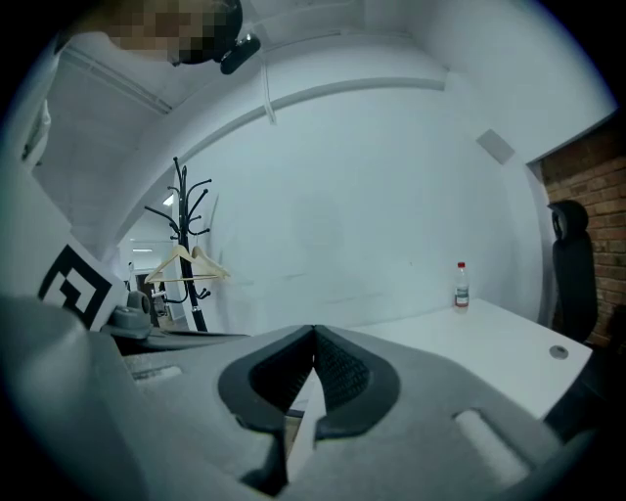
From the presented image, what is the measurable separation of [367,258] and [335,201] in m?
0.31

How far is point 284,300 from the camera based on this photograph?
2.411 ft

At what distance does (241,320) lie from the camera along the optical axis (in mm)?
798

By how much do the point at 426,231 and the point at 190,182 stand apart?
164.2 centimetres

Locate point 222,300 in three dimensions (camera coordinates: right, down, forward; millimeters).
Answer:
(-591, 338, 832)

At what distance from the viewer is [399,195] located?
622mm

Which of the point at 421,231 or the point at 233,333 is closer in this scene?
the point at 421,231

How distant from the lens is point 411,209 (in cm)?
61.0

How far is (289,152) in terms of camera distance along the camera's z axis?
2.448ft

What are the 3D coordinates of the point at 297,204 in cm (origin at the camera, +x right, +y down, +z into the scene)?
(-8.4, -22.0, 72.7)

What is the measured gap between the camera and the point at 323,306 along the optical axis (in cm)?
69.0

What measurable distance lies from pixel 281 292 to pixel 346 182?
64.4 cm

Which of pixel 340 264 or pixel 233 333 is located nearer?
pixel 340 264

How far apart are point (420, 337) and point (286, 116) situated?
1.48 m

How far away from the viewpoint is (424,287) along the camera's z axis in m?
0.59

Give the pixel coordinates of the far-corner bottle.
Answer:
(462, 285)

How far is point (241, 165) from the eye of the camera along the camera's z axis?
815mm
